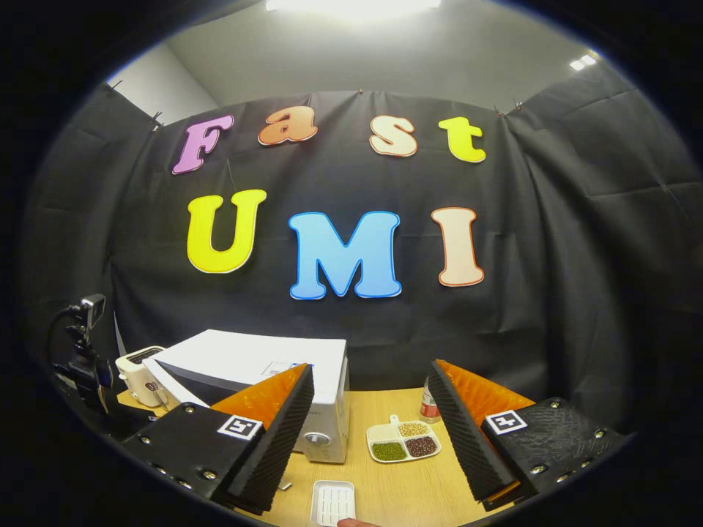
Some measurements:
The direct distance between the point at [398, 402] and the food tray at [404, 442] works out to 195 mm.
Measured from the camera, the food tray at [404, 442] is 376 mm away.
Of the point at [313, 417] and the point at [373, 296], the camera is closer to the point at [313, 417].
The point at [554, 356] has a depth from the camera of 579 mm.
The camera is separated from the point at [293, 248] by 731 mm.
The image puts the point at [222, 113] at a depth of 754 mm.
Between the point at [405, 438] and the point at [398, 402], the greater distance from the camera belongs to the point at [398, 402].
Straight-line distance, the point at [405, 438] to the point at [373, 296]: 484 mm.
